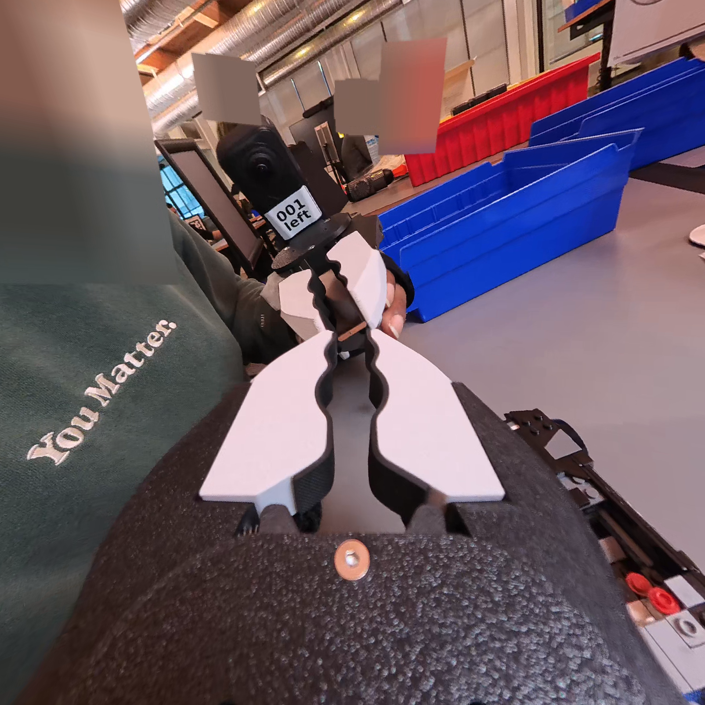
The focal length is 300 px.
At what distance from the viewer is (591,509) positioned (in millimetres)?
142

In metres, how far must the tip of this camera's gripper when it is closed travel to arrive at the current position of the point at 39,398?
0.206

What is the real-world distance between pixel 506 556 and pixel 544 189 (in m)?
0.367

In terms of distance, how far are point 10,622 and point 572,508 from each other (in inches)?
10.19

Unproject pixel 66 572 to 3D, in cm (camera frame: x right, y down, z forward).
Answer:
(-16.8, 12.9, 17.3)

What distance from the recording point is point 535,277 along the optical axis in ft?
1.150

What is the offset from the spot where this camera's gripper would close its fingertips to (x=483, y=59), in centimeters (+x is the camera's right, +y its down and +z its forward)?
(216.8, -482.7, 474.0)

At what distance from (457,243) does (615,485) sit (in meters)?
0.246

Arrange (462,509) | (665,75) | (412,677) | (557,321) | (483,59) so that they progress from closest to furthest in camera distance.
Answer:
(412,677)
(462,509)
(557,321)
(665,75)
(483,59)

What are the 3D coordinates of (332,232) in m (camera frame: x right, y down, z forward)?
(-0.015, -0.087, 0.216)

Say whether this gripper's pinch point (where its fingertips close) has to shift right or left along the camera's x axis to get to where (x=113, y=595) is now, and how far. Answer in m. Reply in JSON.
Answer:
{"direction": "left", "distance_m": 0.039}

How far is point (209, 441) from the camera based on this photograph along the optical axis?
0.075 metres

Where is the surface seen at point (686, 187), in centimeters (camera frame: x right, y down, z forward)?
(42.9, -21.3, 38.1)

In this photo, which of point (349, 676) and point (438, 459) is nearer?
point (349, 676)

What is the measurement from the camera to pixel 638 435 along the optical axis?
0.583ft

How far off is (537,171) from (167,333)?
1.759 feet

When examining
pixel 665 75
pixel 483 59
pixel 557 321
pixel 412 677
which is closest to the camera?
pixel 412 677

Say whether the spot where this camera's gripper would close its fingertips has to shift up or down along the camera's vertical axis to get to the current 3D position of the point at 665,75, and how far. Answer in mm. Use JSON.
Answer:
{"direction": "up", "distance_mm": 497}

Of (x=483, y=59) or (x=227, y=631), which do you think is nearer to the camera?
(x=227, y=631)

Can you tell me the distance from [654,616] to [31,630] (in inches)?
11.35

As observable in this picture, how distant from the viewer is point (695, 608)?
0.341 ft

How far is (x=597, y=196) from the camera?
329mm

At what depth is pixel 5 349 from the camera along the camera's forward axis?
18.2cm

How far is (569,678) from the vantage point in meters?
0.038

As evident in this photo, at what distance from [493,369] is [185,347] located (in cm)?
29.8

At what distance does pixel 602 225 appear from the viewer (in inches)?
13.97

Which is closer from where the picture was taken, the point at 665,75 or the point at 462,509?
the point at 462,509
